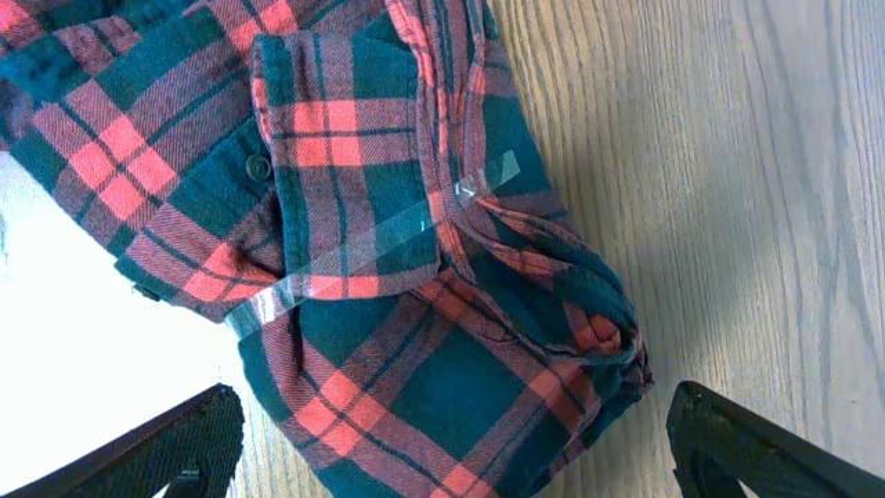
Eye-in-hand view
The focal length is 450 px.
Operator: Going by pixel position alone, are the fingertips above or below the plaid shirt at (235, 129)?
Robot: Below
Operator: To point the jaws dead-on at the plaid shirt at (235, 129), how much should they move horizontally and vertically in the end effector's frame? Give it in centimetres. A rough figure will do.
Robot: Left by 8 cm / up by 4 cm
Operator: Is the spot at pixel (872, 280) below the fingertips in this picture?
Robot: No
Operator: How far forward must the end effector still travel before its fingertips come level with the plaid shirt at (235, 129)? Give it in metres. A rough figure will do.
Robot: 0.11 m
